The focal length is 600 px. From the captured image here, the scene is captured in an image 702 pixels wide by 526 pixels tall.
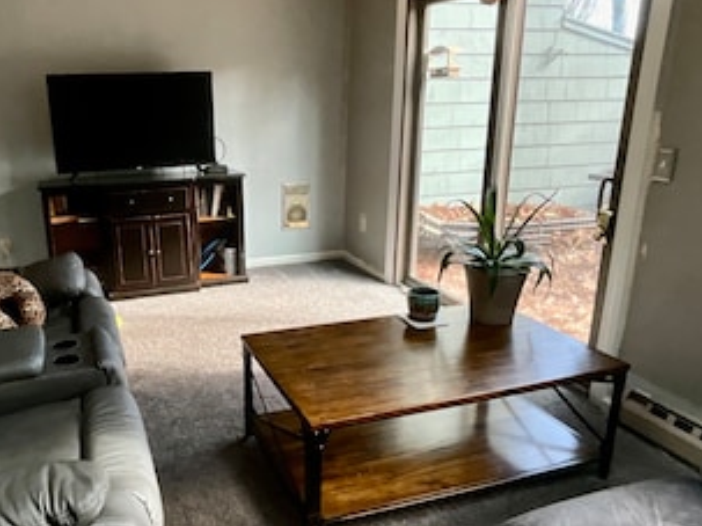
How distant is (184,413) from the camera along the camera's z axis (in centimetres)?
255

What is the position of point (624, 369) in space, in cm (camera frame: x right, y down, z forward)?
(85, 35, 218)

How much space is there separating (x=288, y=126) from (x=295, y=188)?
48 cm

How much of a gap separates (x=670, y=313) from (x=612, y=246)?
35 centimetres

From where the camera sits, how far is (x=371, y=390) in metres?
1.94

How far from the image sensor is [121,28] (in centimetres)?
381

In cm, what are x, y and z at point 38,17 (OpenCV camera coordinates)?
(-202, -158, 356)

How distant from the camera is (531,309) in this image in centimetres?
361

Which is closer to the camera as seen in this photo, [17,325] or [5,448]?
[5,448]

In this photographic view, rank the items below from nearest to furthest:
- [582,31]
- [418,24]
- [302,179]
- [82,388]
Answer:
1. [82,388]
2. [582,31]
3. [418,24]
4. [302,179]

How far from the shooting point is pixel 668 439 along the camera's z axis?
258 centimetres

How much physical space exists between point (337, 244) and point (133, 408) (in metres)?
3.36

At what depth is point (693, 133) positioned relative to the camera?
245 centimetres

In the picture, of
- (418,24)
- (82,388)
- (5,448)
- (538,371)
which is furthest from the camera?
(418,24)

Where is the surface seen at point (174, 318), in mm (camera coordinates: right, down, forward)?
(-1117, 347, 3586)

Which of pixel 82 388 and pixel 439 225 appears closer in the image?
pixel 82 388

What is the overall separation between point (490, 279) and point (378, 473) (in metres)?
0.84

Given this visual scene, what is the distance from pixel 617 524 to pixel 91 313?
1.86 m

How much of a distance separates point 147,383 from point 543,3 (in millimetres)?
2708

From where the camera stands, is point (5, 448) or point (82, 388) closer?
point (5, 448)

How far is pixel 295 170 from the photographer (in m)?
4.65

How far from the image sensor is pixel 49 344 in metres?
2.03

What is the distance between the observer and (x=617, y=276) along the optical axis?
2781mm
